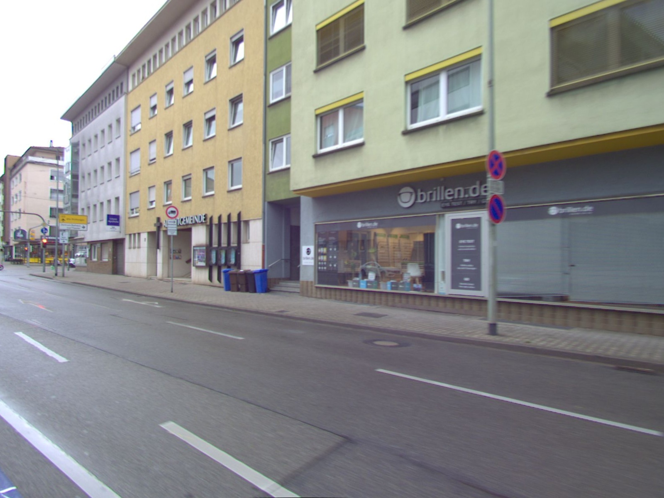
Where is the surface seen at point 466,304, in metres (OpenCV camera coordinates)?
(3.52, 1.43, 11.23)

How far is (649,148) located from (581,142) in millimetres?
1297

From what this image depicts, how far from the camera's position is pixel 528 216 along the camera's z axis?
10.1m

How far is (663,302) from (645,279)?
48cm

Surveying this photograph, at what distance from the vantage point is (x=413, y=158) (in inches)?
442

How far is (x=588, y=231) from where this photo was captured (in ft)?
30.7

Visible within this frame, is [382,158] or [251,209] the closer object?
[382,158]

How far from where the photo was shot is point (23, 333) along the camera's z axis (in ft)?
24.7

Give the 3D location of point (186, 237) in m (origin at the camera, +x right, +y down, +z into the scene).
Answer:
(-9.46, -0.71, 26.22)

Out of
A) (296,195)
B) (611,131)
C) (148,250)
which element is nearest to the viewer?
(611,131)

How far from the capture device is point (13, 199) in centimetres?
6942

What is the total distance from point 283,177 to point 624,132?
11.4 metres

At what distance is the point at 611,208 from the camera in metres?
9.02

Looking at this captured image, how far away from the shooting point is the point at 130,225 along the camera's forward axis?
28.7 meters

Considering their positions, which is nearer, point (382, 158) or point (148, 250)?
point (382, 158)

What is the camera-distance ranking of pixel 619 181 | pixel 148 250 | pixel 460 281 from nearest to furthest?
1. pixel 619 181
2. pixel 460 281
3. pixel 148 250

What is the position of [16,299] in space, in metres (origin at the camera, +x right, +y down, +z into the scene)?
(-11.51, 1.80, 14.35)

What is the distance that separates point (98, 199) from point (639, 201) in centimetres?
3558

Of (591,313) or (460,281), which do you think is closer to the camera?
(591,313)

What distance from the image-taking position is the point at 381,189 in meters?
13.2

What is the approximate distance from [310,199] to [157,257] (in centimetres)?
1576

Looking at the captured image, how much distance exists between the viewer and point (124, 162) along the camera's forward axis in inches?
1162

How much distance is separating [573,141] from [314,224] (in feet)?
28.3
